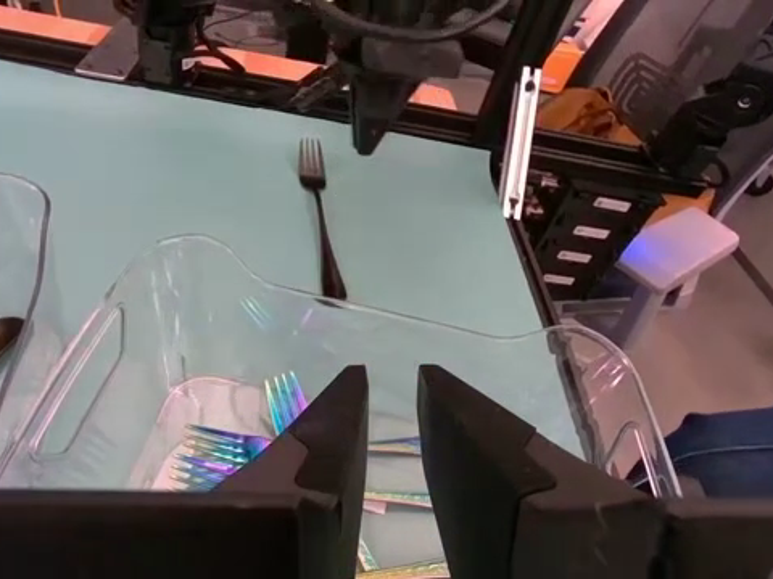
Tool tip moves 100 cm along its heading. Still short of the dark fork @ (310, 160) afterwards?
No
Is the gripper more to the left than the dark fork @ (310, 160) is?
No
